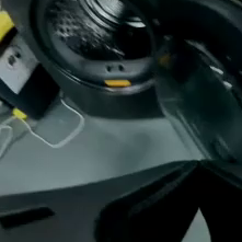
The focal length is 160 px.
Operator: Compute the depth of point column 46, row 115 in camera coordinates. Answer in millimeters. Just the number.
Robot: 1125
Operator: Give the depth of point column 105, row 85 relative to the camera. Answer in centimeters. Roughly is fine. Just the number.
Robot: 70
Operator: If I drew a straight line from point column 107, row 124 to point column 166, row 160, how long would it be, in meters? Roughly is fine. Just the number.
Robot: 0.37
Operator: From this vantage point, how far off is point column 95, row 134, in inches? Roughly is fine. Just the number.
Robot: 38
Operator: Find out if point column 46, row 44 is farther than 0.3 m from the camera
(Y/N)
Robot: Y
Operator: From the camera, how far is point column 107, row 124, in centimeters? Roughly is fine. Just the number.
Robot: 96
